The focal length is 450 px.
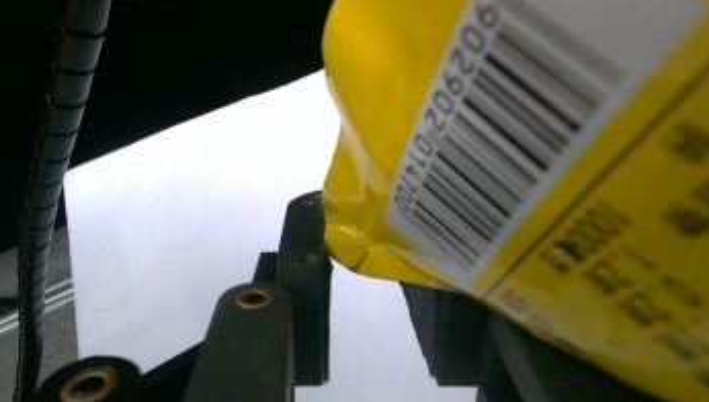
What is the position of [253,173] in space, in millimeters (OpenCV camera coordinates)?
(-79, -21, 340)

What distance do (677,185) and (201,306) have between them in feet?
0.84

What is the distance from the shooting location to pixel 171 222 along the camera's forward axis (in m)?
0.31

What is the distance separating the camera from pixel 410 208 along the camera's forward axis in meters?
0.07

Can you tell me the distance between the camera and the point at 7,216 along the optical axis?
42.12 inches

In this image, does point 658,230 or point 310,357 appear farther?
point 310,357

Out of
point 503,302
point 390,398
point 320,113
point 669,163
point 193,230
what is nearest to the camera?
point 669,163

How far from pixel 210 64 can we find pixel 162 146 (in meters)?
0.59

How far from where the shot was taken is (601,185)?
0.05m

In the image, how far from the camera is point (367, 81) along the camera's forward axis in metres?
0.06

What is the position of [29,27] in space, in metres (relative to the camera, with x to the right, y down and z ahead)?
(-0.618, -0.330, 0.813)

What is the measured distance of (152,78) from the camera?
2.857ft

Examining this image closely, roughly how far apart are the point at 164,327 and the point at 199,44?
748 mm

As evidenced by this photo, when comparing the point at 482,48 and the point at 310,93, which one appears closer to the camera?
the point at 482,48

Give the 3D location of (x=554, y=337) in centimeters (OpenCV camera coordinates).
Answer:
(2.7, 1.9, 6.2)

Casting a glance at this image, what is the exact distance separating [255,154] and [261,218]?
0.07m

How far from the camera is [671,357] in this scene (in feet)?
0.17

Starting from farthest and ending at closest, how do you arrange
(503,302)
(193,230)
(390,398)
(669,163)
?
(193,230), (390,398), (503,302), (669,163)

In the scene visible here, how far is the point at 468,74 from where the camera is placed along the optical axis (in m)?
0.05

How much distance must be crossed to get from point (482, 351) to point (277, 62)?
96.5 centimetres

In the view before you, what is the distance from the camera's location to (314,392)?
0.706 feet

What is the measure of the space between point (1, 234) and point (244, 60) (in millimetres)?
797
